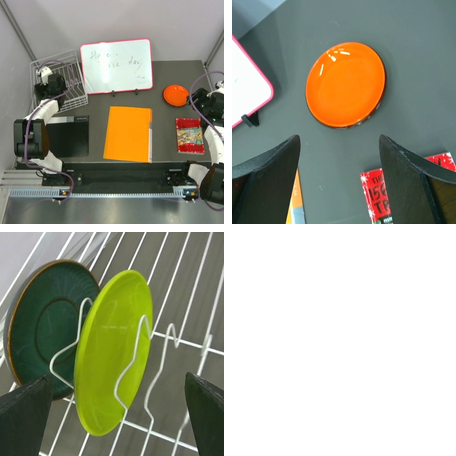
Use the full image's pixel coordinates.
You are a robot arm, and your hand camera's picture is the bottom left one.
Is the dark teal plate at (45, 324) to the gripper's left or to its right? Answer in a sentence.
Relative to my fingers, the dark teal plate at (45, 324) is on my left.
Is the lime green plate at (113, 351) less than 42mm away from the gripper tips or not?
Nope
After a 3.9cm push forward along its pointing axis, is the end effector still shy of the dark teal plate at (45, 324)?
Yep
